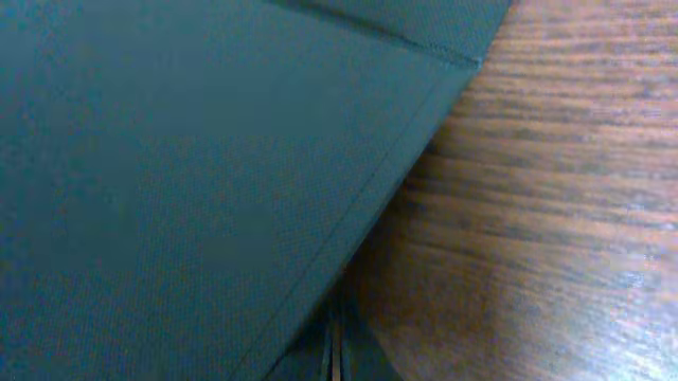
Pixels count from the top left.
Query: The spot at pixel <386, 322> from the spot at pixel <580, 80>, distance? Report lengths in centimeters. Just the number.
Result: 7.7
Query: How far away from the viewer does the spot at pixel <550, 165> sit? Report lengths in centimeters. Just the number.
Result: 8.1
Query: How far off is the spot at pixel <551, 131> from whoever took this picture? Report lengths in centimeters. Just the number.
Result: 8.1
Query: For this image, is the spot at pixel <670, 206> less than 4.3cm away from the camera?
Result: Nope
